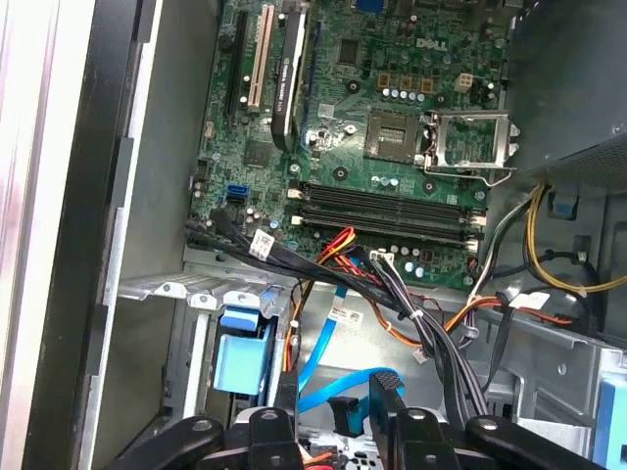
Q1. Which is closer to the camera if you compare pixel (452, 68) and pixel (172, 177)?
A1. pixel (172, 177)

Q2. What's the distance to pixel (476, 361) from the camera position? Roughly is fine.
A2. 28 centimetres

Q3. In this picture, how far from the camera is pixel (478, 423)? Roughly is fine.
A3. 11 centimetres

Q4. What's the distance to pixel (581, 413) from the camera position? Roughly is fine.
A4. 18 centimetres

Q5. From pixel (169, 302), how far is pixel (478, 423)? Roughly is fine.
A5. 26 centimetres

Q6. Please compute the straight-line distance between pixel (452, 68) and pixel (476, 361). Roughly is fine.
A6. 24 centimetres

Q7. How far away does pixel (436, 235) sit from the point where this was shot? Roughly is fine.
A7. 32 centimetres

